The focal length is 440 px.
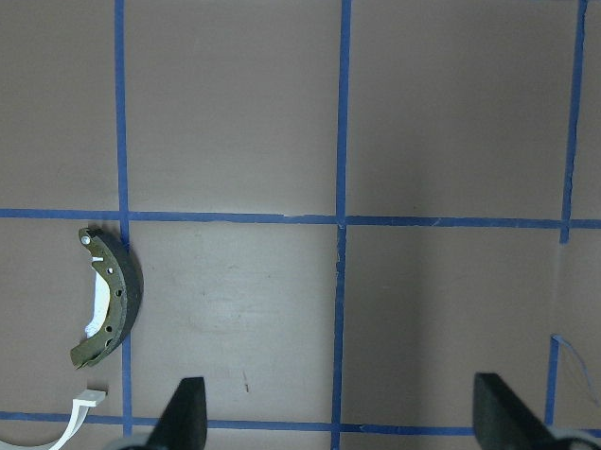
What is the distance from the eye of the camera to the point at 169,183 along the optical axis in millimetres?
480

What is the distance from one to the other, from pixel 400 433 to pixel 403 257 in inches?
7.99

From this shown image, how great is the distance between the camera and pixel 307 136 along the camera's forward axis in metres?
0.472

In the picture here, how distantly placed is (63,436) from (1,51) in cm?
42.8

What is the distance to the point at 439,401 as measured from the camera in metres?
0.494

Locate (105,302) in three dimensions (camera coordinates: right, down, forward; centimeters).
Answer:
(-21.3, 8.4, 47.9)

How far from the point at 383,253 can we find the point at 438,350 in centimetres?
12.6

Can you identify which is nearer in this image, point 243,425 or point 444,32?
point 444,32

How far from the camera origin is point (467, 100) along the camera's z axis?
464 millimetres

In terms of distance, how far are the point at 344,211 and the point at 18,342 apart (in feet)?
1.314

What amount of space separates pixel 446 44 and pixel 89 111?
38.6 cm

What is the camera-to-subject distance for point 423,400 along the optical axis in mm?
494

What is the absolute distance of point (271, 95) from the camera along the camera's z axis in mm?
469

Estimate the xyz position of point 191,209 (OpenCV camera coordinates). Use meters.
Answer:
(-0.119, -0.017, 0.482)

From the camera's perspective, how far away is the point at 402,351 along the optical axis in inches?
19.28

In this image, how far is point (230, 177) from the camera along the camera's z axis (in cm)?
47.8

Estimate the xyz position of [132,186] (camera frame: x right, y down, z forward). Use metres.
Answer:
(-0.183, -0.042, 0.481)

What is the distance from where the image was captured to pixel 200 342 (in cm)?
49.5

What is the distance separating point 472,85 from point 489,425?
0.410m

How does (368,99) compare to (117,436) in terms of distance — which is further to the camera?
(117,436)
